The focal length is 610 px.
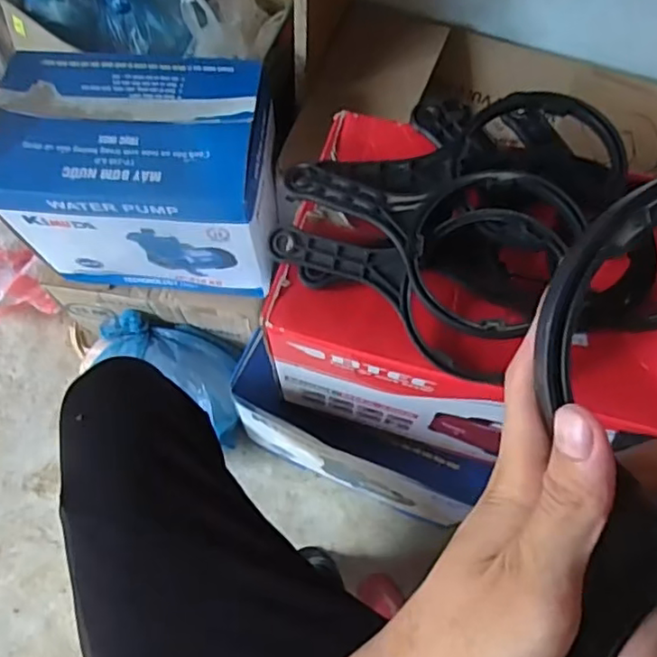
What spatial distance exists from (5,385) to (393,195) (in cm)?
88.8

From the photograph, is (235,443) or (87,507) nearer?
(87,507)

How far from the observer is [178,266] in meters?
0.833

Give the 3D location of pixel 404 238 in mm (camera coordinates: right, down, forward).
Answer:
(58, -69, 475)

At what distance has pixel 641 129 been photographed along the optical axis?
2.712 feet

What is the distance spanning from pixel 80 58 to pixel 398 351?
0.569 metres

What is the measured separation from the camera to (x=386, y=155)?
56.8 cm

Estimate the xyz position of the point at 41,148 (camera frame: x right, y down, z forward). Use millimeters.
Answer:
(-332, -208, 689)

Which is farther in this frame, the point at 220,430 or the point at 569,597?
the point at 220,430

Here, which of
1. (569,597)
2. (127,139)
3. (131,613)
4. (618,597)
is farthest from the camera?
(127,139)

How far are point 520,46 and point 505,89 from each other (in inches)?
2.39

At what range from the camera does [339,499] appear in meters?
1.018

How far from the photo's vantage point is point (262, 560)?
1.659ft

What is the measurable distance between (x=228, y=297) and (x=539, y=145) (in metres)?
0.494

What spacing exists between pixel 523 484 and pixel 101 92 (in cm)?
69.2

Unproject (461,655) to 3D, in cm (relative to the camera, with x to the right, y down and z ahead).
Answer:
(4.4, 10.9, 20.4)

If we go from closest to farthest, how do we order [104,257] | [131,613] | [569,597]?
[569,597], [131,613], [104,257]

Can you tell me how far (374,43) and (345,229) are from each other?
460 mm

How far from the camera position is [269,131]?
769mm

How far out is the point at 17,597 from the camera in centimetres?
95.2

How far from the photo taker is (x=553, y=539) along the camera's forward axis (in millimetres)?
198

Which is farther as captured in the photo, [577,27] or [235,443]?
[235,443]

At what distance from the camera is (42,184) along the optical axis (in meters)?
0.683
